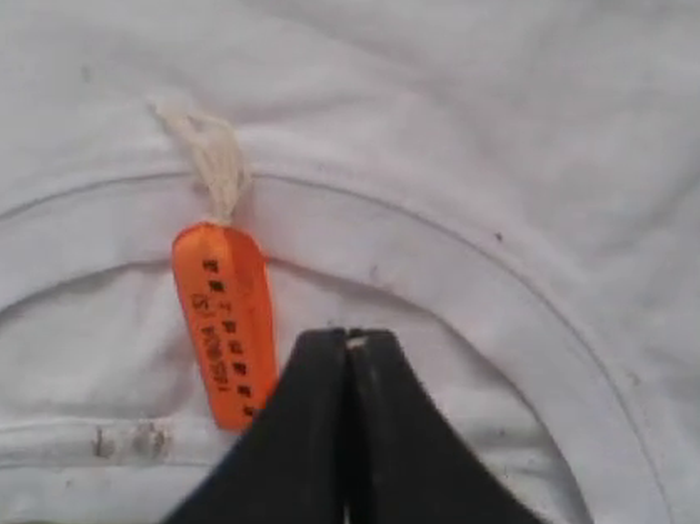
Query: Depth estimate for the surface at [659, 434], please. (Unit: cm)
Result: roughly 18.0 centimeters
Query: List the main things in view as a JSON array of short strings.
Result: ["orange object with dark printed marks", "pale strands at the end of the orange object", "white fabric with curved seams", "dark gripper fingers"]
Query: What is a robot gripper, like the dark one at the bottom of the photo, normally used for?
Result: It is normally used for grasping and holding objects so they can be moved.
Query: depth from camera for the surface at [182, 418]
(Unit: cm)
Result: roughly 18.6 centimeters
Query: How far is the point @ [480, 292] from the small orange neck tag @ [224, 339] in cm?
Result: roughly 5.4 centimeters
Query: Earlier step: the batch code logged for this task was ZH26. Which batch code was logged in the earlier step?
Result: The batch code logged earlier was ZH26.
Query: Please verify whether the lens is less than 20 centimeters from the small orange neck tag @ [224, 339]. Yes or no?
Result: yes
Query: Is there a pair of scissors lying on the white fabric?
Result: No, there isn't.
